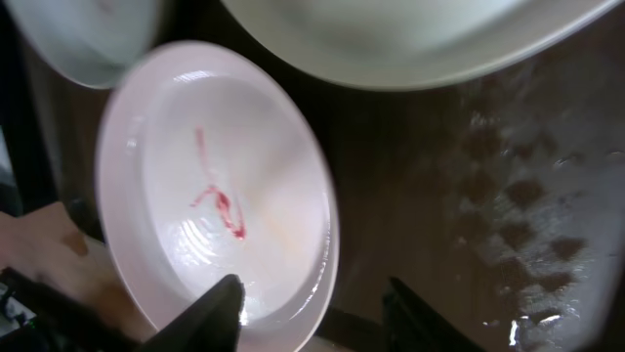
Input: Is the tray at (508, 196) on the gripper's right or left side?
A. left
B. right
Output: B
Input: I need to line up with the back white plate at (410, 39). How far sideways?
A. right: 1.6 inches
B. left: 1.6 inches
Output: A
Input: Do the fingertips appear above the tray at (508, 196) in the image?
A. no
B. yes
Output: A
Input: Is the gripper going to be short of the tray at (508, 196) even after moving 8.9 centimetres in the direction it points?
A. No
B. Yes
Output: A
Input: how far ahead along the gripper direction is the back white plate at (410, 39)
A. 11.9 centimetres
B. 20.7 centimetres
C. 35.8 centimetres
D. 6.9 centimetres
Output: D
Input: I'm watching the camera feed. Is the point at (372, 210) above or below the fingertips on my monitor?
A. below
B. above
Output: B
